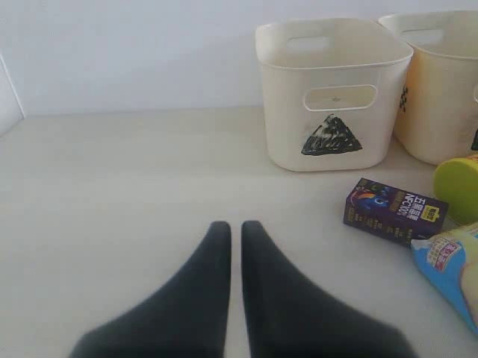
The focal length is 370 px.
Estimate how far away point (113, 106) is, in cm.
71.5
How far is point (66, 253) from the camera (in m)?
0.394
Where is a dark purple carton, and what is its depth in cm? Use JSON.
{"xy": [399, 215], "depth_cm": 35.5}
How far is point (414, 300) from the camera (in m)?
0.313
